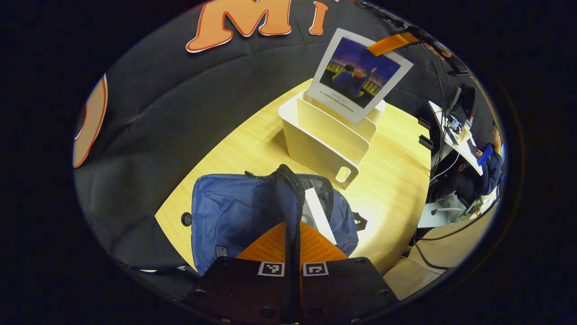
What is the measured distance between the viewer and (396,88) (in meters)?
0.76

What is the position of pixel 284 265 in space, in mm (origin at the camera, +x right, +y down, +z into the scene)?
(-2, 69, 68)

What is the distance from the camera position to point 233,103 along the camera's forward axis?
17.16 inches

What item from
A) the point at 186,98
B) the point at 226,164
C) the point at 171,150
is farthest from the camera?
the point at 226,164

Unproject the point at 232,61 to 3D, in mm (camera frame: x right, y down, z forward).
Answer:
(-158, -336, 289)

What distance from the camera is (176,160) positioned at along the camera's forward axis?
371mm

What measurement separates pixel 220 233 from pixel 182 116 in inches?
13.98

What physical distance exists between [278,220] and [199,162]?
15.64 inches

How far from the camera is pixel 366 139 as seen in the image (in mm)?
420

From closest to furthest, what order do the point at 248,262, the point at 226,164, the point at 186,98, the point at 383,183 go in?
the point at 248,262, the point at 186,98, the point at 383,183, the point at 226,164

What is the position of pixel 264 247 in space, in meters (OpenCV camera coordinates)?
(-0.018, 0.071, 0.092)

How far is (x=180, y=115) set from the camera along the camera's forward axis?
286mm

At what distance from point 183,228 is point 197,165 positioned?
0.28m

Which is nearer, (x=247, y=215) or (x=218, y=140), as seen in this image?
(x=247, y=215)

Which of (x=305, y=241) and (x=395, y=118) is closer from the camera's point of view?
(x=305, y=241)

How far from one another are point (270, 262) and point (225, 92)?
1.573 ft

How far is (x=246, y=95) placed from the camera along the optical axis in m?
0.46

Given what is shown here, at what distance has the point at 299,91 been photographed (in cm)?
67.2

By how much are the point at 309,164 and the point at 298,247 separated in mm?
352

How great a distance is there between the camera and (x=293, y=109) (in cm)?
37.6

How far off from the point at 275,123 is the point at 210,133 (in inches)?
10.11

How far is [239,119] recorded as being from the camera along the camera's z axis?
0.54 m

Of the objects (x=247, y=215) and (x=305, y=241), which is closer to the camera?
(x=305, y=241)
